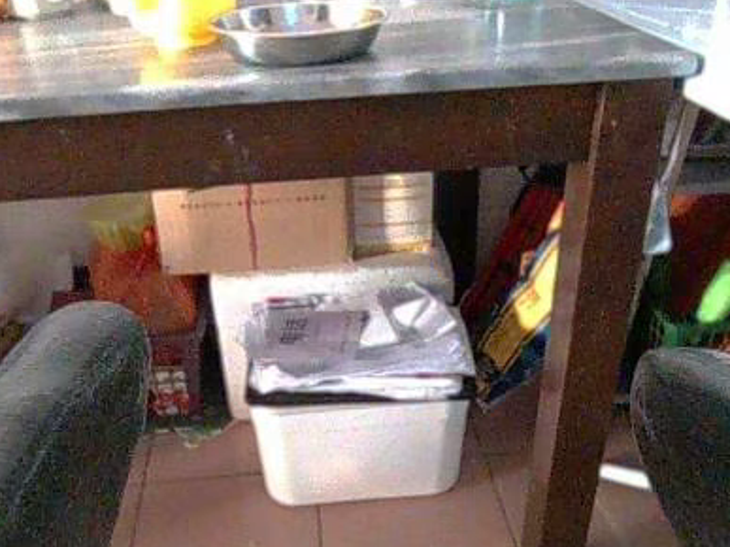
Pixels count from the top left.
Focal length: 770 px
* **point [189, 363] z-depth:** 131.8 centimeters
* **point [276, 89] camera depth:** 62.7 centimeters
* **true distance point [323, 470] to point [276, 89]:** 69.2 centimeters
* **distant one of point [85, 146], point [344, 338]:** point [344, 338]
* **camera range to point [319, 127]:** 67.6 centimeters
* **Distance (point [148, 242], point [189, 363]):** 22.6 centimeters
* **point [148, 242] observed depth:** 123.9 centimeters
